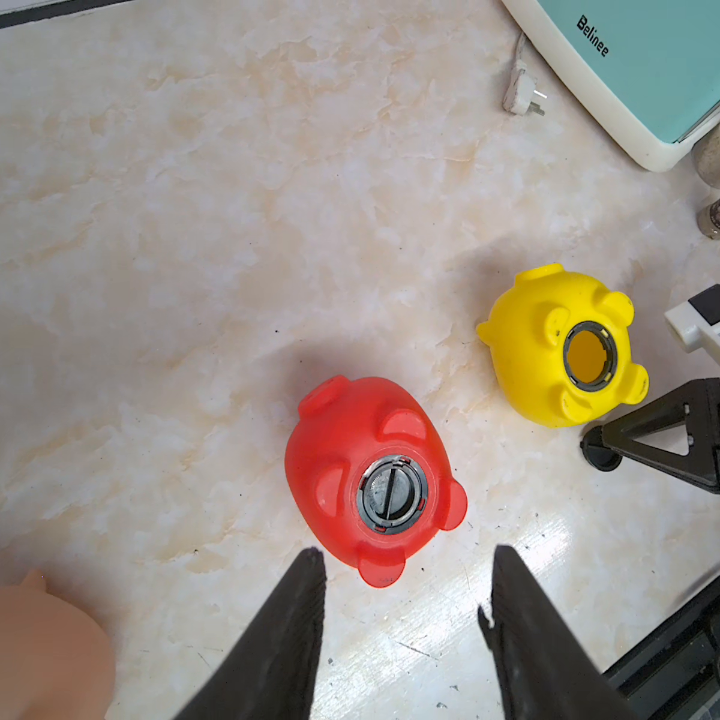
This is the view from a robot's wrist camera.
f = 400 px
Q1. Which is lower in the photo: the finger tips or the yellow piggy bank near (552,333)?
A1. the finger tips

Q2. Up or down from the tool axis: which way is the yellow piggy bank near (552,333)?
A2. down

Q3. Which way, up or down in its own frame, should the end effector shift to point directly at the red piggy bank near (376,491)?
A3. down

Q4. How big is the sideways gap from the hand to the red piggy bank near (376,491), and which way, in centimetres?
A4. left 1.5 centimetres

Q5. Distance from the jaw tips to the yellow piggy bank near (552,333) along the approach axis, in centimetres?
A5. 18.0 centimetres

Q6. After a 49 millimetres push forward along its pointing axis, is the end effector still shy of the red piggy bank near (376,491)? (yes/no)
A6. yes

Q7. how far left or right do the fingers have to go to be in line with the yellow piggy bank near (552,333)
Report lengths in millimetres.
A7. right 100 millimetres

